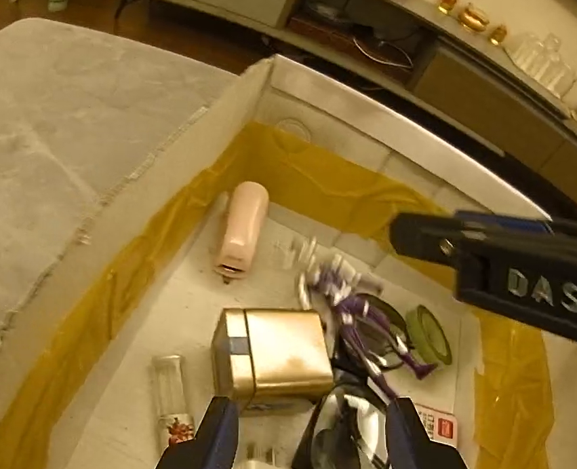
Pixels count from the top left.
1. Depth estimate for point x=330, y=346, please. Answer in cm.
23.9 cm
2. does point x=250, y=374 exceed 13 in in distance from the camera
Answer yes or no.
No
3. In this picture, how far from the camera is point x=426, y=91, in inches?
52.2 in
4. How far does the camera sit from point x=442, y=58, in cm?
122.1 cm
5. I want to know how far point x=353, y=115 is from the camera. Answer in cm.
24.3 cm
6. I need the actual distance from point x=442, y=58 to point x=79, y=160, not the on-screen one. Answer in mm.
1247 mm
